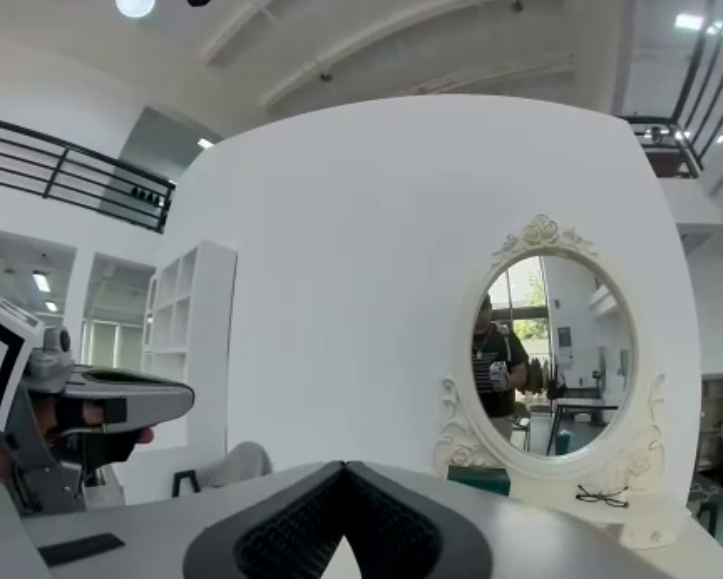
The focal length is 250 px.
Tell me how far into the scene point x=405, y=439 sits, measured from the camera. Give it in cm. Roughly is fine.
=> approximately 71 cm
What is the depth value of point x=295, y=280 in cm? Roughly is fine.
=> approximately 116 cm
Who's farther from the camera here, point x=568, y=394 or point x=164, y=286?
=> point x=164, y=286
